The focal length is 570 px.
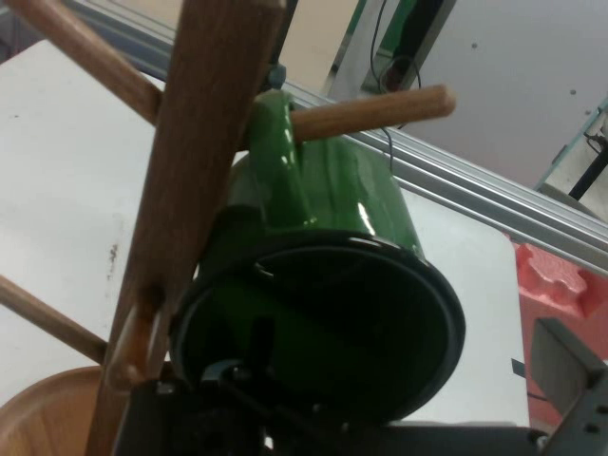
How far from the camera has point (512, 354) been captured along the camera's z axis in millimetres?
547

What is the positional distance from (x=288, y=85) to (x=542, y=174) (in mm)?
525

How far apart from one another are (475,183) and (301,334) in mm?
689

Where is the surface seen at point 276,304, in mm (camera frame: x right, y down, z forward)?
(-11, 31, 232)

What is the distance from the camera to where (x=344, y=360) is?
0.219 m

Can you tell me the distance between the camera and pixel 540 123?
3.373ft

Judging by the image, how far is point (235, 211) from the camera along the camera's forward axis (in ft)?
0.586

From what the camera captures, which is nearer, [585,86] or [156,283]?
[156,283]

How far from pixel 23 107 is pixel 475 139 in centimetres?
77.6

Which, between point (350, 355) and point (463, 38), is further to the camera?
point (463, 38)

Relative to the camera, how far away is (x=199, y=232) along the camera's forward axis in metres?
0.174

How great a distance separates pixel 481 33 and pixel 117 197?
0.699 metres

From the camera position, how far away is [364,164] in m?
0.191

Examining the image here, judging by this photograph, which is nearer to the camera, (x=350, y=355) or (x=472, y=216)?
(x=350, y=355)

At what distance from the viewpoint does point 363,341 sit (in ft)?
0.710

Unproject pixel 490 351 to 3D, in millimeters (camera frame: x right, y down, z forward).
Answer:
(174, 116, 540)

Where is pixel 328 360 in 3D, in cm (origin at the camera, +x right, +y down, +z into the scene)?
(0.9, 5.1, 22.2)

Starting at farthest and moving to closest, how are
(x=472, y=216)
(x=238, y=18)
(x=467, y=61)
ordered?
(x=467, y=61) → (x=472, y=216) → (x=238, y=18)

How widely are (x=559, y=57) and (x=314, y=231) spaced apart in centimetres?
94.7

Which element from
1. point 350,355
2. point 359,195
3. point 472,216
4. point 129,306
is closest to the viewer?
point 359,195

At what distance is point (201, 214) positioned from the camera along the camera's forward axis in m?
0.170

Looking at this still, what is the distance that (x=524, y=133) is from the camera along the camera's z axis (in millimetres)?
1044

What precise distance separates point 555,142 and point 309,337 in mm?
951
